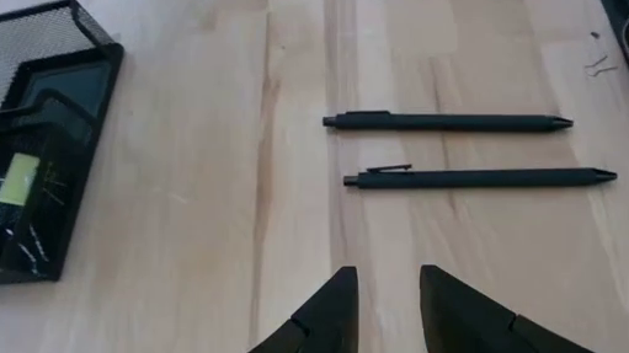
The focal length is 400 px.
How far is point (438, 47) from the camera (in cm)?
26.9
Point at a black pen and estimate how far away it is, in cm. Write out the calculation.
Location: (382, 178)
Opposite edges: (345, 177), (616, 177)
Span in the image = 616 - 345 = 271 px
True span ≈ 14.6 cm
Depth = focal length × true span / span in the image = 400 × 14.6 / 271 = 21.5 cm
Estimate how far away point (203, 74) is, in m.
0.308
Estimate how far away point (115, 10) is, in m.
0.369
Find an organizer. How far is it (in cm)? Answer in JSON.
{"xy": [37, 57], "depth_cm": 34.7}
